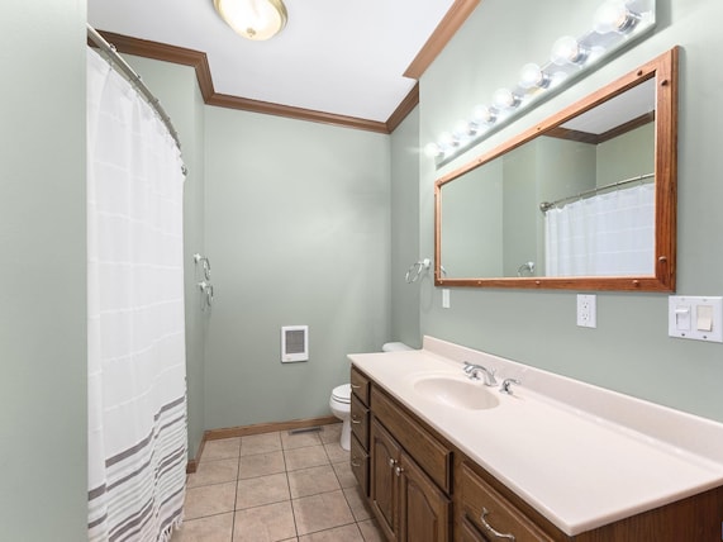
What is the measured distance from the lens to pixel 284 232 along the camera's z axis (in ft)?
9.13

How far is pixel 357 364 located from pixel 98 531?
3.72ft

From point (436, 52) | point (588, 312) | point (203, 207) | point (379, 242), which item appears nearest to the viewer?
point (588, 312)

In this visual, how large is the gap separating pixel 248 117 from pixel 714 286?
290cm

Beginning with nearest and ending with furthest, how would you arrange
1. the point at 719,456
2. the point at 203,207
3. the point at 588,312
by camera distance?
the point at 719,456
the point at 588,312
the point at 203,207

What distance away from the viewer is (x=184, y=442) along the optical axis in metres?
1.63

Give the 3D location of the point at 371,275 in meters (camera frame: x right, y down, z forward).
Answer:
(0.10, 0.04, 3.00)

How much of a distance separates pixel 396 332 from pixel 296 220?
1.29 m

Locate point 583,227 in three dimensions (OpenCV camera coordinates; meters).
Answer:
(0.79, -0.15, 1.15)

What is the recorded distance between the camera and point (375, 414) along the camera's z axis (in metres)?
1.59

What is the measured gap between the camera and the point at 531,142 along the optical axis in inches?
53.8

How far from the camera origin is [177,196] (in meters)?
1.67

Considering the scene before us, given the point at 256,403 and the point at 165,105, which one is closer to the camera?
the point at 165,105

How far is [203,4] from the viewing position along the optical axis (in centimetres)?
178

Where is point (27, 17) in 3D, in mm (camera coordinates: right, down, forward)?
(-550, -419, 571)

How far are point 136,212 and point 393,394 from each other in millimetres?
1198

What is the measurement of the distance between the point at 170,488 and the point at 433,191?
81.2 inches

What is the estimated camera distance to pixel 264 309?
273 cm

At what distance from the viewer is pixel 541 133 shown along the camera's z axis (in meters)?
1.31

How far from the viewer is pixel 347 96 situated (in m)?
2.61

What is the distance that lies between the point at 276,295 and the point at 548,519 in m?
2.39

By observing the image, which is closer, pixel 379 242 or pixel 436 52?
pixel 436 52

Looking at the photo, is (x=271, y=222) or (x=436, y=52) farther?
(x=271, y=222)
